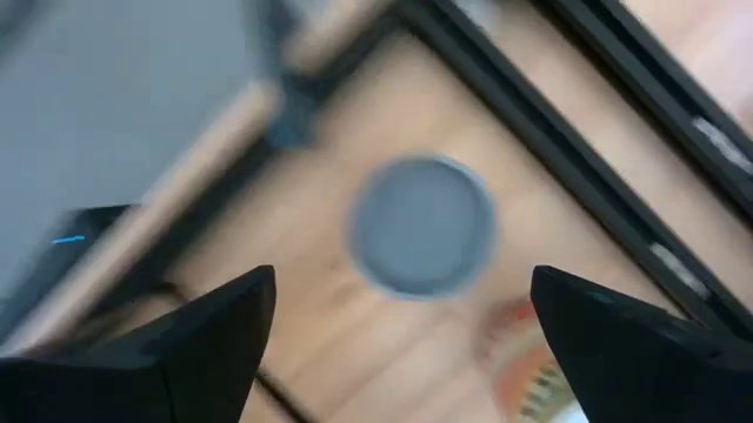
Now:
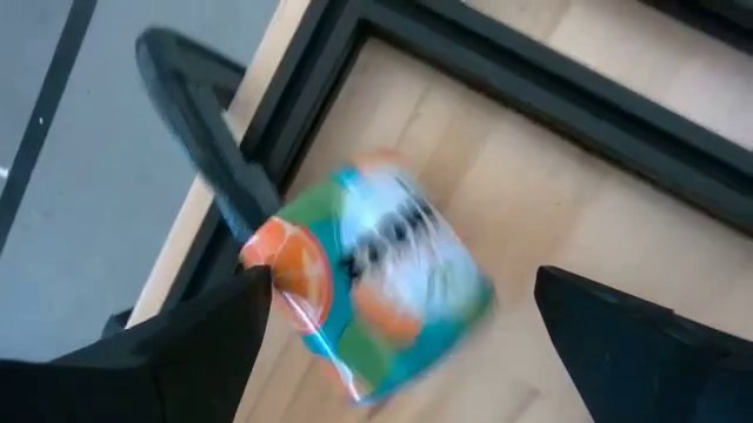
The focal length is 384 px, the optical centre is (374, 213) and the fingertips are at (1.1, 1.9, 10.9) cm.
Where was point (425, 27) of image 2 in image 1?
[440, 27]
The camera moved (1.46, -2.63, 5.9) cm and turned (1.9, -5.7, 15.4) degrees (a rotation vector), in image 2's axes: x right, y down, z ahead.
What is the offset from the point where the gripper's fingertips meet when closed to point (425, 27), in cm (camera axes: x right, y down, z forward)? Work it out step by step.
In image 1: (440, 27)
Lens distortion: small, but the point shifts too little to triangulate reliably
Depth by eye ≈ 14.6 cm
Right of the camera = (x − centre x) × depth ÷ focal length = (425 − 374) × 14.6 ÷ 384 = 1.9 cm
Down from the camera = (y − centre y) × depth ÷ focal length = (27 − 213) × 14.6 ÷ 384 = -7.1 cm
From the fingertips = (right, down, depth) − fingertips = (1.9, -7.1, 14.6) − (1.1, 1.9, 10.9) = (0.8, -9.0, 3.7) cm
Would closing now pinch that exact spot? no
